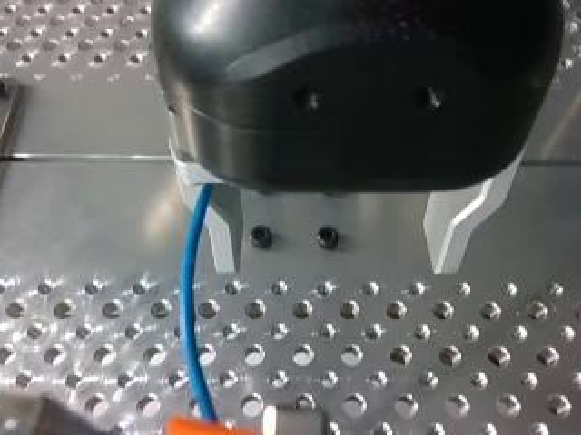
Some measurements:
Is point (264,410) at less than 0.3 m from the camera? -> Yes.
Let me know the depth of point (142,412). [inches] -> About 8.3 in.
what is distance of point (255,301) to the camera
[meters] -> About 0.236 m.
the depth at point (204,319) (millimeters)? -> About 231 mm.
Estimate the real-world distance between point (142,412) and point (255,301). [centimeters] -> About 6.2 cm.
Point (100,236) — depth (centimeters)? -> About 25.2 cm.
